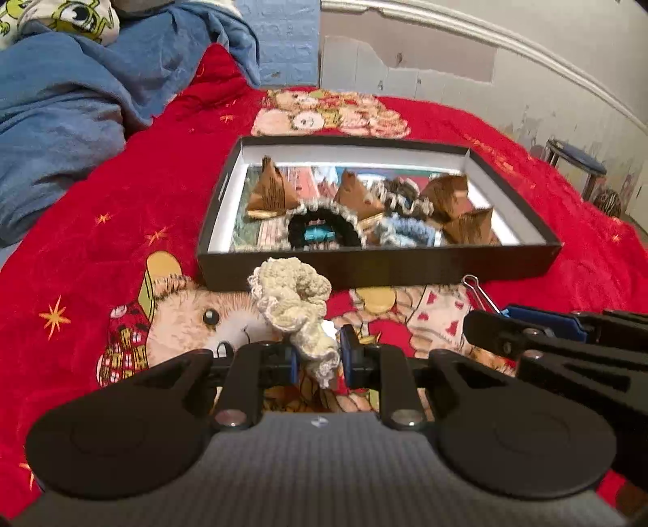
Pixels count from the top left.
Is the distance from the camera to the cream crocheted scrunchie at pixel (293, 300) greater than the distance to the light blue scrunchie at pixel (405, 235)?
No.

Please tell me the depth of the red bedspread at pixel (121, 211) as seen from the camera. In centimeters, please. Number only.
27.2

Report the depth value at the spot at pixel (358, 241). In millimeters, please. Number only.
243

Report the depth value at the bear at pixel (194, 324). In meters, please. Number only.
0.192

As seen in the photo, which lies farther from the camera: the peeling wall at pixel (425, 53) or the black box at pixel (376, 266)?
peeling wall

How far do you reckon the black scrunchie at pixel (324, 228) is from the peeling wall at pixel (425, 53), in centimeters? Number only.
100.2

